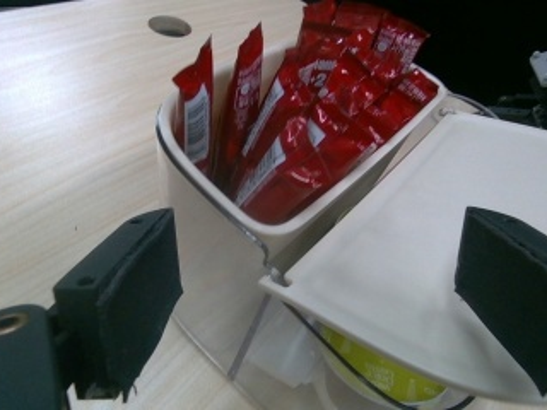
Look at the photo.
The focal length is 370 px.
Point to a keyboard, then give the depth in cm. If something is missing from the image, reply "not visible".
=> not visible
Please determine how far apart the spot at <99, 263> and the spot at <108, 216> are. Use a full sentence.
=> The 3D distance between the spot at <99, 263> and the spot at <108, 216> comes to 20.6 cm.
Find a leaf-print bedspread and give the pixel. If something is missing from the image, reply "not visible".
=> not visible
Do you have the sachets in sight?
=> Yes.
